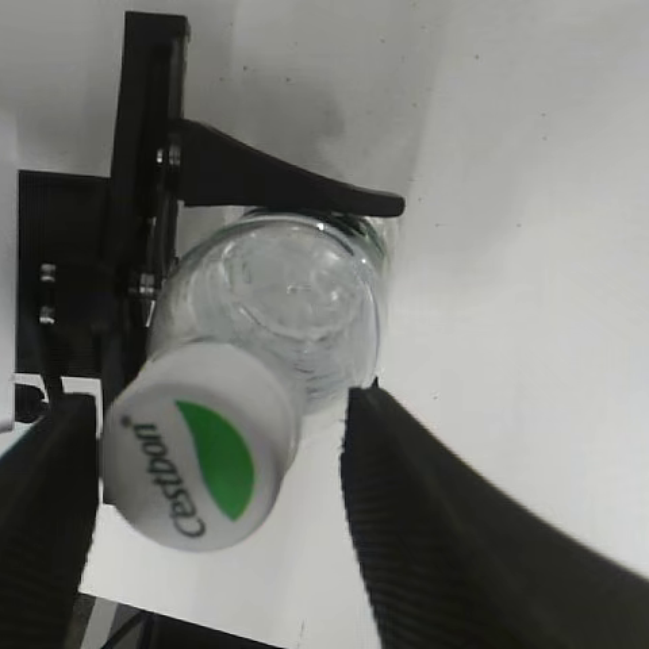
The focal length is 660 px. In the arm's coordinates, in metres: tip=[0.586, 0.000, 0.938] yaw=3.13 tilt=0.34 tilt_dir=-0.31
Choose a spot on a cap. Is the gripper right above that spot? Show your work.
Cap: pixel (199, 464)
Where the gripper would land: (221, 438)
Offset right in the picture: about 0.002 m
Offset up in the picture: about 0.006 m (measured in the arm's xy plane; from this camera angle, the point appears below the landing spot)
Picture right, in the arm's axes = (cos(yaw), sin(yaw)) = (cos(3.13), sin(3.13)) = (-1.000, 0.012)
Picture up, in the arm's axes = (-sin(yaw), cos(yaw)) = (-0.012, -1.000)
Move = offset right * picture right + offset up * picture up = 0.002 * (-1.000, 0.012) + 0.006 * (-0.012, -1.000) = (-0.002, -0.006) m
Target = tip + move = (0.586, 0.000) + (-0.002, -0.006) = (0.584, -0.006) m
Distance to move = sqrt((-0.002)^2 + (-0.006)^2) = 0.006 m
Lined up (within 0.02 m)? 0.006 < 0.02, so yes
